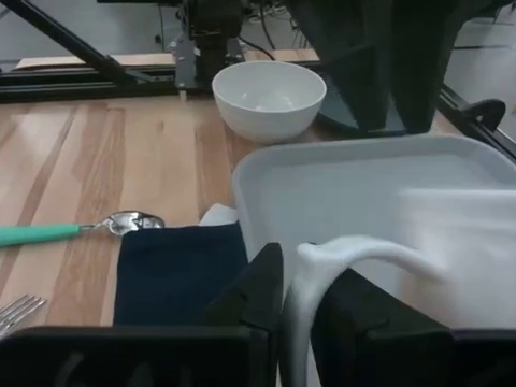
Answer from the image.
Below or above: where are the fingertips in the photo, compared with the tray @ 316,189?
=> below
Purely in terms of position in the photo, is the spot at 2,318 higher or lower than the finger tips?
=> lower
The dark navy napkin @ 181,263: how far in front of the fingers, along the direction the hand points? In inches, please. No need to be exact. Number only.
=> 7
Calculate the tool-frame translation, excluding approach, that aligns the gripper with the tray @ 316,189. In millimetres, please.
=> 59 to the right, 86 down
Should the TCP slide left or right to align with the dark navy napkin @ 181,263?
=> left
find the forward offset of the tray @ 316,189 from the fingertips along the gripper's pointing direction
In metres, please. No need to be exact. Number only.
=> 0.31
